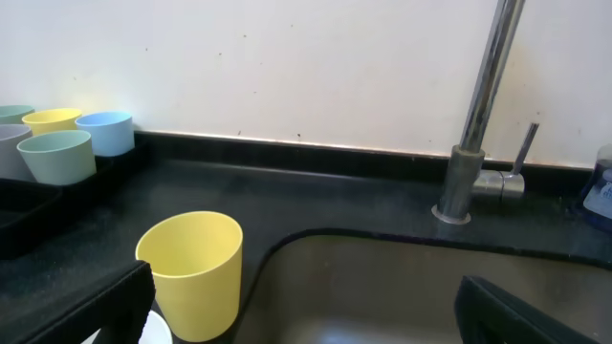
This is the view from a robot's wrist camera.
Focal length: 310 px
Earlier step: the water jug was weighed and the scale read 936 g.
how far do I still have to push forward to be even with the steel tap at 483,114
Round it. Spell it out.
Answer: Ten inches.
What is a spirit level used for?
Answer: It is used to check whether a surface is perfectly horizontal or vertical.
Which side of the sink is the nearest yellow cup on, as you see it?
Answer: The left side
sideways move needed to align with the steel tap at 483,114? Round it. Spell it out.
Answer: Eight inches right.
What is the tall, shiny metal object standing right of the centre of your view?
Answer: It is a steel tap with a small lever on its side.
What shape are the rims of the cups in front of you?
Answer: Round
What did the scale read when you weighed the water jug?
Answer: 936 g
